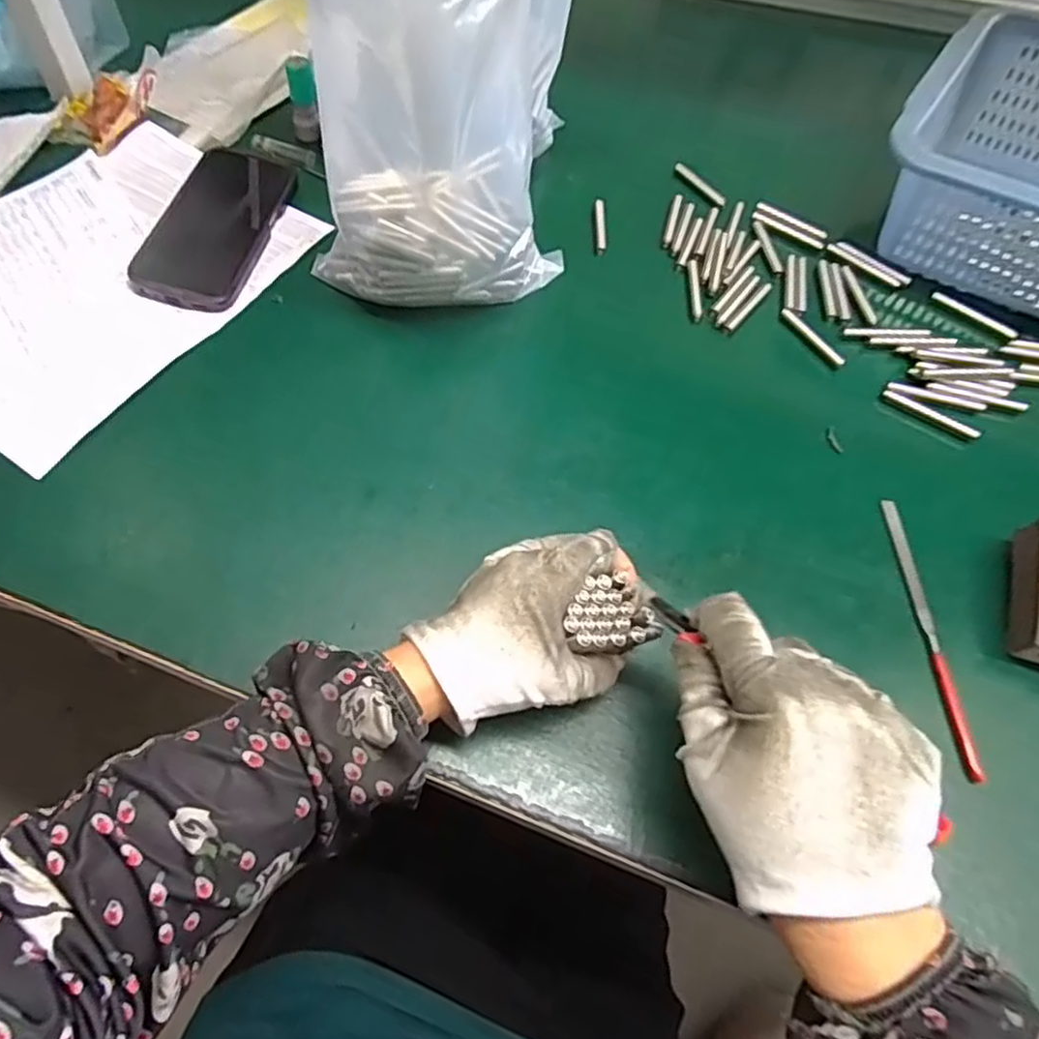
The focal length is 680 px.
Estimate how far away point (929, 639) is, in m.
0.36
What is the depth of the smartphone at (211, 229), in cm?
52.7
